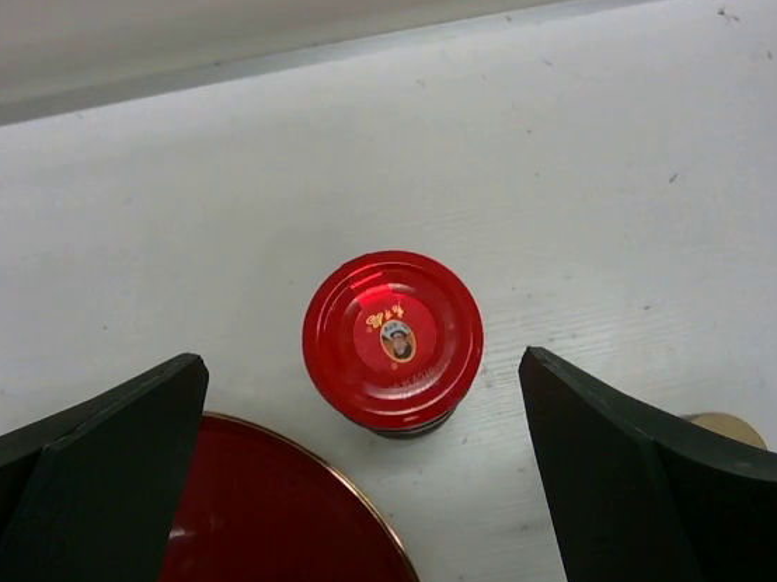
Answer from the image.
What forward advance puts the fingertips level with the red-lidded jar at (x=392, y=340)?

1.3 in.

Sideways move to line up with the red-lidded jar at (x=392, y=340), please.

0.4 in to the right.

